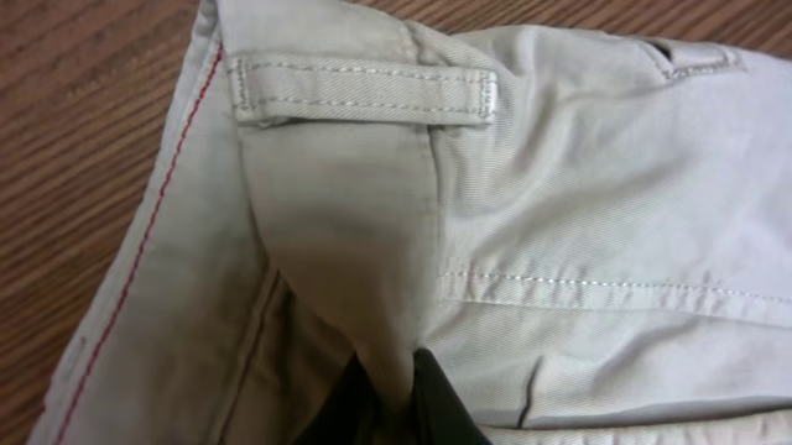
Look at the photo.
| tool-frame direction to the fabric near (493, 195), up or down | up |
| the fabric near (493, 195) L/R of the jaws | right |
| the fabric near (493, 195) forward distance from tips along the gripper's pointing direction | 2 cm |
